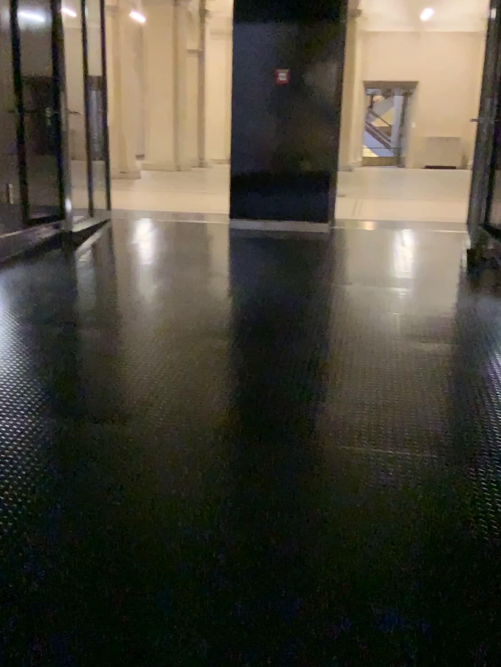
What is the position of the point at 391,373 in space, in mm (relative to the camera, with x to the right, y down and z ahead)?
(690, 197, 3564)

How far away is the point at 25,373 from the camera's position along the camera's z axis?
3.48 metres

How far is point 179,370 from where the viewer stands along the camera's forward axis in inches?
141

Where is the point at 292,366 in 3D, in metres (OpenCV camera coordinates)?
(0.21, 0.17, 3.66)

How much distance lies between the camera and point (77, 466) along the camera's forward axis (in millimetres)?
2697

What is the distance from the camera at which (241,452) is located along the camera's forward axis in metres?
2.83

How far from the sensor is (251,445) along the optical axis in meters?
2.88

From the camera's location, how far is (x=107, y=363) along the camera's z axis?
3623 mm

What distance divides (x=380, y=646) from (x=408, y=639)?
0.08m

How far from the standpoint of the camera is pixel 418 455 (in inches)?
110

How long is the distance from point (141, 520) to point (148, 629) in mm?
504

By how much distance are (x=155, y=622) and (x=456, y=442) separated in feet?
4.88

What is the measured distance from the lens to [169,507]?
2433 millimetres

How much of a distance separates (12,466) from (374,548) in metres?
1.34

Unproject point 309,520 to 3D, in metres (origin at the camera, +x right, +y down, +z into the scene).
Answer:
(0.19, 0.61, 2.36)

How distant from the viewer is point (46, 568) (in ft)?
6.92
